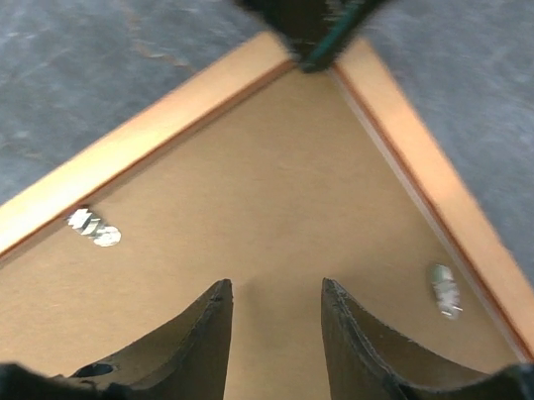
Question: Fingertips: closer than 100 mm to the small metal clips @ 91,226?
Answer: yes

